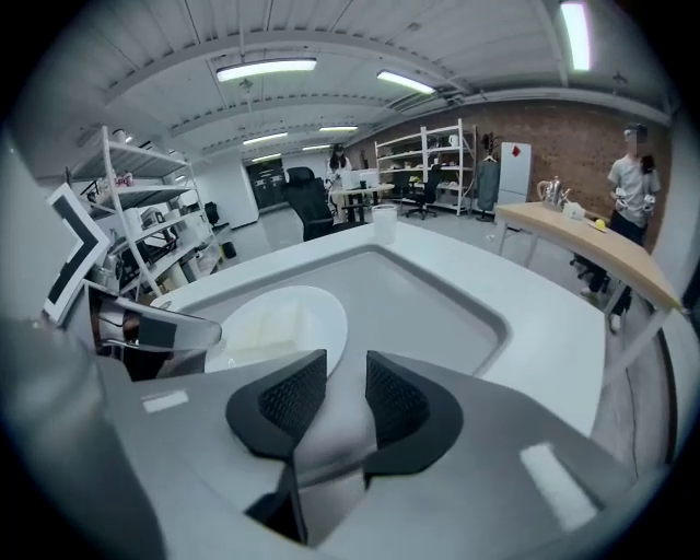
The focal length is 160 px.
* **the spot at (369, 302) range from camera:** 177 millimetres
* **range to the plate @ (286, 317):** 153 millimetres
